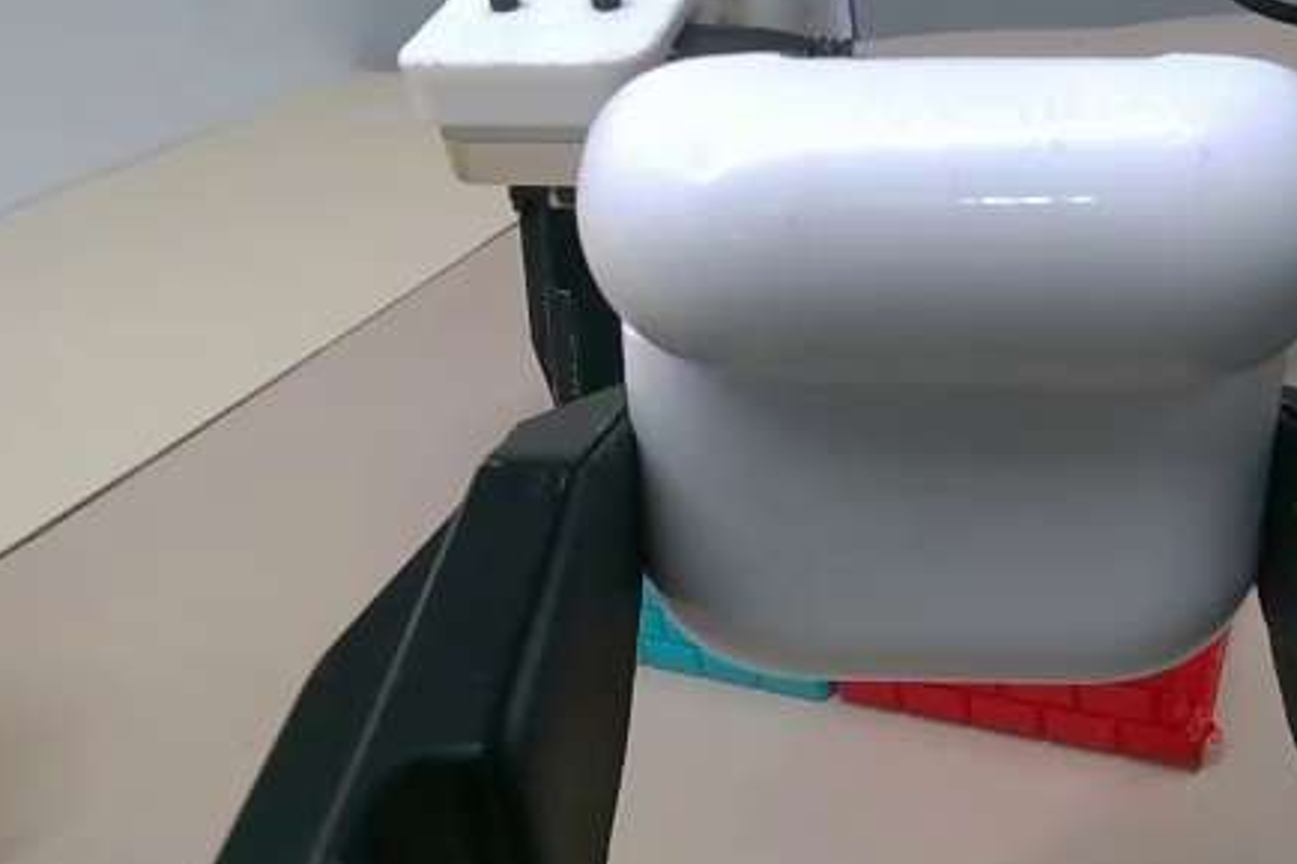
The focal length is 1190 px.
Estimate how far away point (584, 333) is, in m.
0.279
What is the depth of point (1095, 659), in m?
0.092
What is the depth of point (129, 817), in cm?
22.5
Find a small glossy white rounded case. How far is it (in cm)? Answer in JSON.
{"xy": [963, 315], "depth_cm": 7.4}
